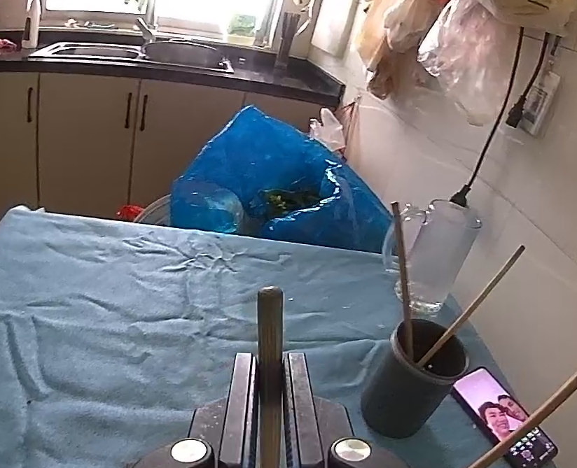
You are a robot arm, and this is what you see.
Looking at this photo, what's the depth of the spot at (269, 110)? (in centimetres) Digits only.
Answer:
150.2
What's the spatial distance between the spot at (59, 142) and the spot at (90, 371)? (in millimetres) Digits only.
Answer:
1279
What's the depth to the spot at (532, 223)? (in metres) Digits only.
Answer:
0.646
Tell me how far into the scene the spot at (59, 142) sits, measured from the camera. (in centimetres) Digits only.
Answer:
137.8
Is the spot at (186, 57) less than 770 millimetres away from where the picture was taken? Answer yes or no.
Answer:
no
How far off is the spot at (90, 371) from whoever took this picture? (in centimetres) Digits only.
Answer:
37.2
